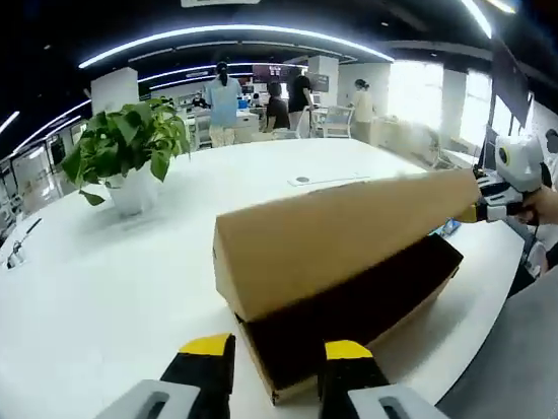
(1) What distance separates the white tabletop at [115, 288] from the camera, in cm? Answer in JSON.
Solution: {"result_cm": 26.8}
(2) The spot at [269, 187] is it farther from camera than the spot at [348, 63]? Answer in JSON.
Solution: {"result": false}
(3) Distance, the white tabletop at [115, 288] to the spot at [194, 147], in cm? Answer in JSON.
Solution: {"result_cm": 305.9}
